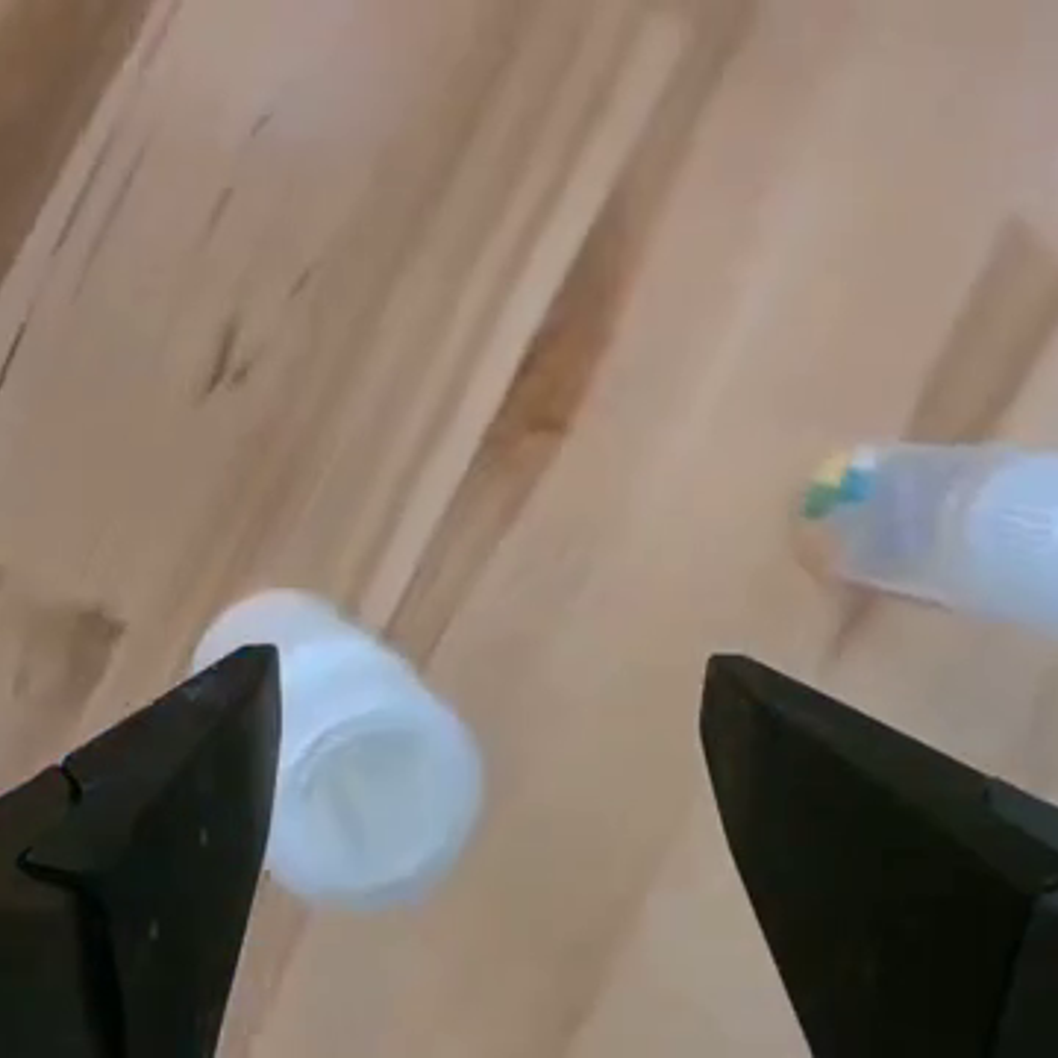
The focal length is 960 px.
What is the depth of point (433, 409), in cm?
19.2
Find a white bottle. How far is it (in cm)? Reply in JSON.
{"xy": [1009, 533], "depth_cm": 17.3}
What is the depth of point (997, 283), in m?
0.237
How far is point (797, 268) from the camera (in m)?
0.216
